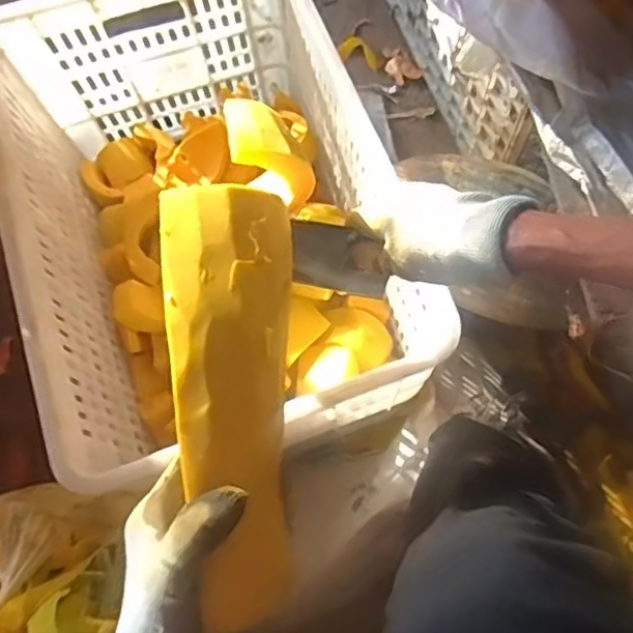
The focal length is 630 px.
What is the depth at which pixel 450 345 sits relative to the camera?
54.1 cm

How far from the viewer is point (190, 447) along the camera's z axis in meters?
0.35

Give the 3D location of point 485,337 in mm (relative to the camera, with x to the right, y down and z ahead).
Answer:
(223, 26, 822)

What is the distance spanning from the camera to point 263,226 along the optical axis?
1.200 ft

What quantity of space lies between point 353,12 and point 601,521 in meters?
0.80

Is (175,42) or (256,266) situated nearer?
(256,266)

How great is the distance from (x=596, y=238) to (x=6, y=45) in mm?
632

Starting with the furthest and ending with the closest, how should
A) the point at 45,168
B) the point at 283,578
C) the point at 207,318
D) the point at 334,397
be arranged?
1. the point at 45,168
2. the point at 334,397
3. the point at 283,578
4. the point at 207,318

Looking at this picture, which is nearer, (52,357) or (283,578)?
(283,578)

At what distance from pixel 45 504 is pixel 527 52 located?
1.805 feet

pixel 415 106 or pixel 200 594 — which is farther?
pixel 415 106

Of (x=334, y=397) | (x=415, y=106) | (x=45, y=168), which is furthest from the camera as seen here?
(x=415, y=106)

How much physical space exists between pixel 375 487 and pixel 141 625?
427mm

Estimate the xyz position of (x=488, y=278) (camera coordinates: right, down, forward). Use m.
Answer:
(0.112, -0.025, 0.404)

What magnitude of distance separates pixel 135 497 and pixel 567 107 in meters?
0.52

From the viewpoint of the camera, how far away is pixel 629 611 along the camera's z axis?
12.70 inches

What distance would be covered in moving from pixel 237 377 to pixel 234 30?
566 millimetres

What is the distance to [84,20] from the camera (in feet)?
2.22

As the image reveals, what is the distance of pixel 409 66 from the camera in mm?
914

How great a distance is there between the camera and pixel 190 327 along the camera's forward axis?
1.122 feet

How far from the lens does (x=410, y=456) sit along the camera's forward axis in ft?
2.42

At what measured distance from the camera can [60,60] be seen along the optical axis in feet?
2.38

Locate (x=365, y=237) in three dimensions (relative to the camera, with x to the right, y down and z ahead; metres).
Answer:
(0.036, -0.058, 0.458)
